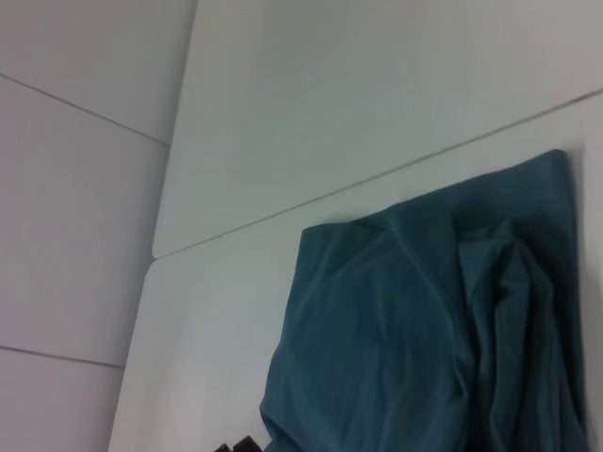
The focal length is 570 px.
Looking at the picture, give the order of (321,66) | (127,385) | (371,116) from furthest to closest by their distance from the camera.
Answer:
(127,385)
(321,66)
(371,116)

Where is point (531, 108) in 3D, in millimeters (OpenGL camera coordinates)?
(167, 89, -426)

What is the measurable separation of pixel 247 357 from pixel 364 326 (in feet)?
0.755

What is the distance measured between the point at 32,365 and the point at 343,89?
25.34 inches

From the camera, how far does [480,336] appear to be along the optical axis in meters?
0.358

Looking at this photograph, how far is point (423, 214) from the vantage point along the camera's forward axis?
436mm

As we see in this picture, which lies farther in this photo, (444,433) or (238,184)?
(238,184)

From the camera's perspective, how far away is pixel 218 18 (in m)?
0.996

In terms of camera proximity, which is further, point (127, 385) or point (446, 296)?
point (127, 385)

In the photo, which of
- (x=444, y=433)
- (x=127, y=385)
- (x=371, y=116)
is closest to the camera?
(x=444, y=433)

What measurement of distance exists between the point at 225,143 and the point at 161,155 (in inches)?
10.79

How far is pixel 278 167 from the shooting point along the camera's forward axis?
2.265ft

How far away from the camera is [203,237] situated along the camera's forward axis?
796 mm

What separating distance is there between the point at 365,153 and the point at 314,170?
0.079 meters

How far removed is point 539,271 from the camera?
365 mm

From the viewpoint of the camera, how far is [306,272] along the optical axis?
0.558m

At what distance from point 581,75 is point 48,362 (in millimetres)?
841

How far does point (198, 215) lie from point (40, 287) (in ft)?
0.963

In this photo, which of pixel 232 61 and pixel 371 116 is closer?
pixel 371 116

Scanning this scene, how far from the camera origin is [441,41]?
526 mm

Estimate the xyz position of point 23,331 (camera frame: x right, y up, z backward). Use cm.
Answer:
(-43.4, -15.8, -88.2)

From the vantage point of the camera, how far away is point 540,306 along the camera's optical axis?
351 millimetres

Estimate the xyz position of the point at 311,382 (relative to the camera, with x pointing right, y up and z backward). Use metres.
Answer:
(0.004, -0.122, -0.452)
